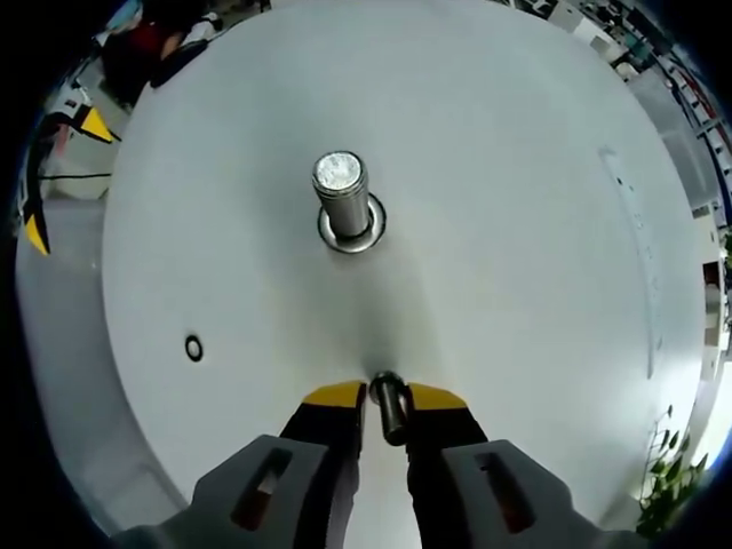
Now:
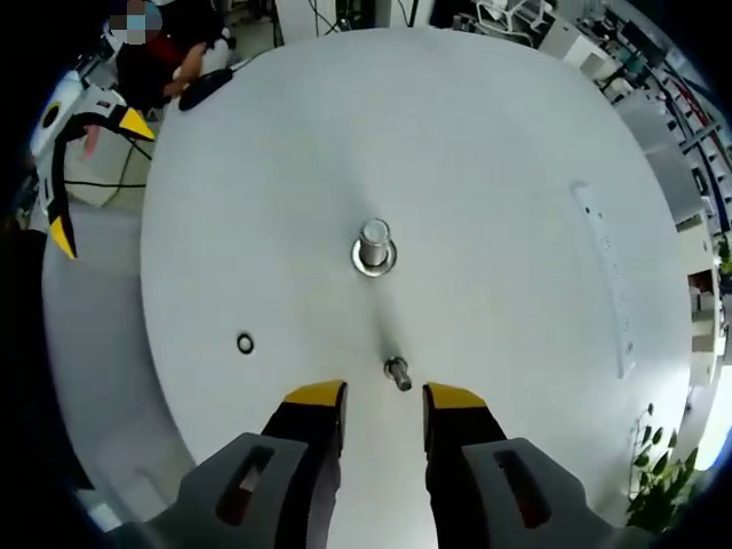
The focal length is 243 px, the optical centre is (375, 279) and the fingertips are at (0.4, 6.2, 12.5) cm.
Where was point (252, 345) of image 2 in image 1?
[201, 350]
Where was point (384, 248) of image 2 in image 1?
[364, 209]
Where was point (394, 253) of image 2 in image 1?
[381, 219]
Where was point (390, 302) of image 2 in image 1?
[379, 290]
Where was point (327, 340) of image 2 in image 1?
[291, 344]
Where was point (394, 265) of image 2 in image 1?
[381, 237]
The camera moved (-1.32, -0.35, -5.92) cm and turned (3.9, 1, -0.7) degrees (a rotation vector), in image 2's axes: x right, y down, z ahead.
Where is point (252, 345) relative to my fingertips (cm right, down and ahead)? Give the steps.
In image 1: (201, 350)
Lens distortion: too large to triangulate
Depth by eye ≈ 19.1 cm
Right of the camera ≈ -10.9 cm
Down from the camera ≈ 5.9 cm
From the fingertips = (right, down, depth) − fingertips = (-10.9, 5.9, 19.1) − (0.4, 6.2, 12.5) = (-11.3, -0.3, 6.6) cm
Between the fingers? no
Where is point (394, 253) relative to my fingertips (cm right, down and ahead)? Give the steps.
In image 1: (381, 219)
Lens distortion: small
Without the rotation = (381, 219) rotated by (-3.9, -1, 0.7) degrees = (377, 236)
Disparity in x = 377 − 394 = -17 px
Pixels from centre = 377 − 375 = 2 px
Depth = (focal length × move right − pixels from centre × move ahead) ÷ disparity = (243 × (-1.32) − 2 × (-5.92)) ÷ (-17) = (-320.76 − (-11.84)) ÷ (-17) = -308.92 ÷ (-17) = 18.2 cm
Right of the camera = (x − centre x) × depth ÷ focal length = (394 − 375) × 18.2 ÷ 243 = 1.4 cm
Down from the camera = (y − centre y) × depth ÷ focal length = (253 − 279) × 18.2 ÷ 243 = -1.9 cm
From the fingertips = (right, down, depth) − fingertips = (1.4, -1.9, 18.2) − (0.4, 6.2, 12.5) = (1.0, -8.1, 5.7) cm
Between the fingers? no
